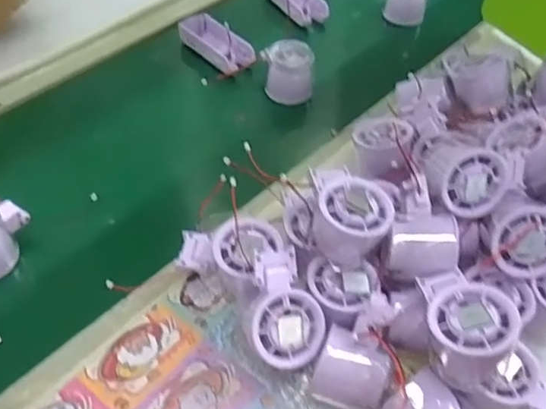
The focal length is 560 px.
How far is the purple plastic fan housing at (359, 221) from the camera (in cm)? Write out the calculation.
Endpoints: (353, 175), (353, 267)
Real size ~ 7.5 cm
Size in pixels = 267 - 175 = 92 px
Distance from the camera = focal length * real size / size in pixels = 560 * 7.5 / 92 = 45.7 cm
